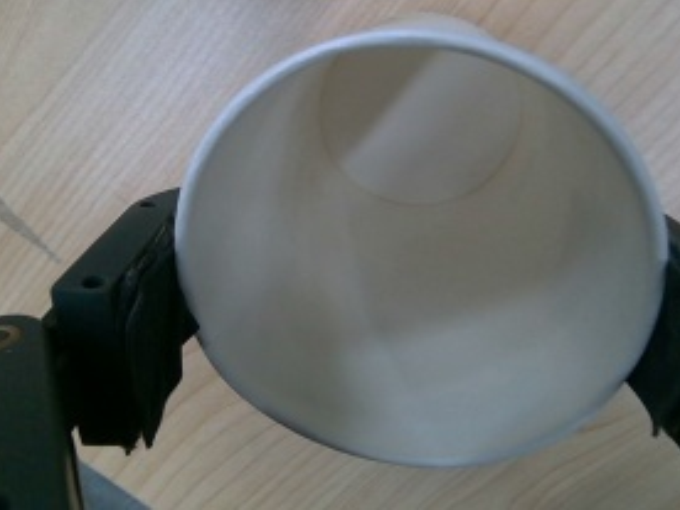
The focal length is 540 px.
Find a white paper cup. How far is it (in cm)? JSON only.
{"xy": [422, 237], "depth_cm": 15.1}
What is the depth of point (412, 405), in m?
0.094
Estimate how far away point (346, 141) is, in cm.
16.7
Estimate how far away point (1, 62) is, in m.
0.170
